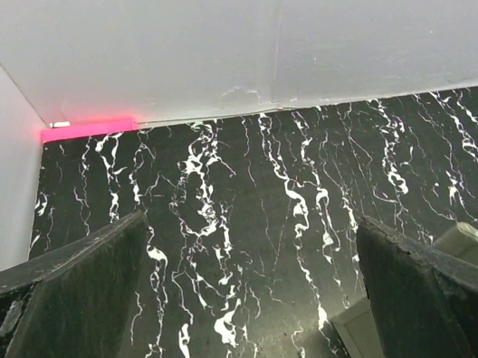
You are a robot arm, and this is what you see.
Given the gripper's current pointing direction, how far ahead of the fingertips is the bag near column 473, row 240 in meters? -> 0.020
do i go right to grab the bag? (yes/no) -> Yes
